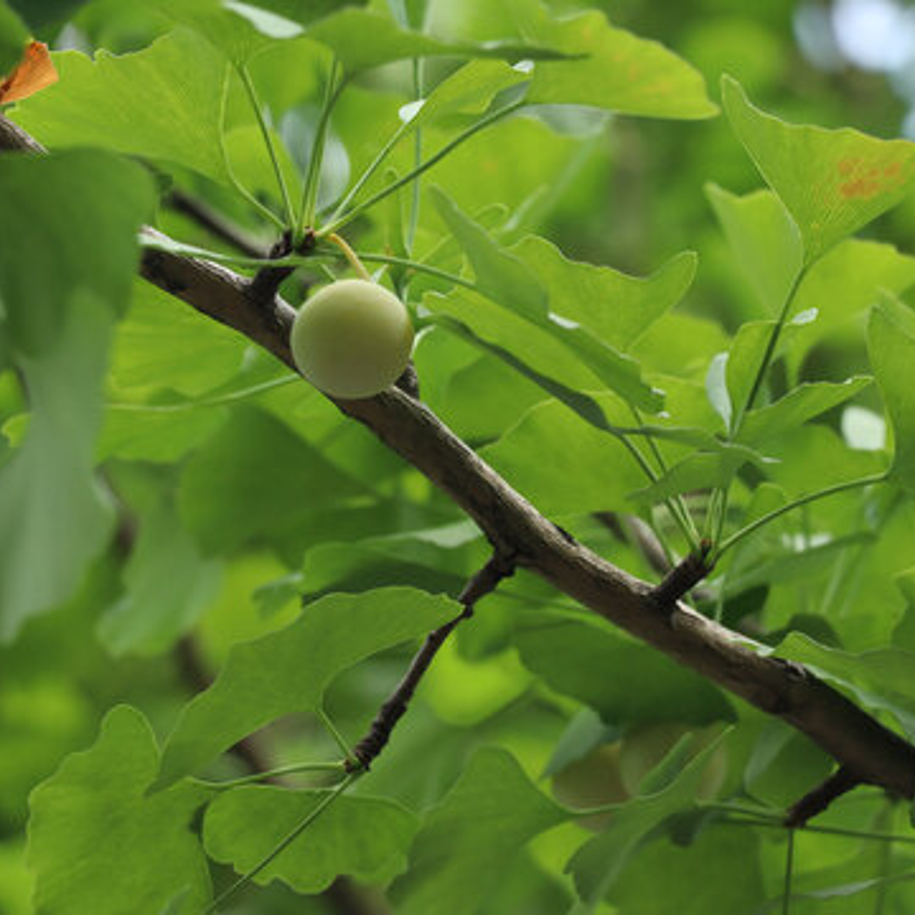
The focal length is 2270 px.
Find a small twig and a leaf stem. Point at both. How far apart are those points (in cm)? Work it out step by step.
Small twig: at (425, 662), depth ≈ 46.2 cm
Leaf stem: at (834, 832), depth ≈ 49.2 cm
Gap in the image plane ≈ 9.7 cm
Depth gap = 49.2 - 46.2 = 3.0 cm
Distance = √(gap in the image plane² + depth gap²) = √(9.7² + 3.0²) = 10.2 cm
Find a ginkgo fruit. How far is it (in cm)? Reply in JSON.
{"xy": [352, 339], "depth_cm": 41.5}
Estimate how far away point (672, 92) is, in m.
0.409
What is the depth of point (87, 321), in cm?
36.1
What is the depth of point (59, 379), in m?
0.358
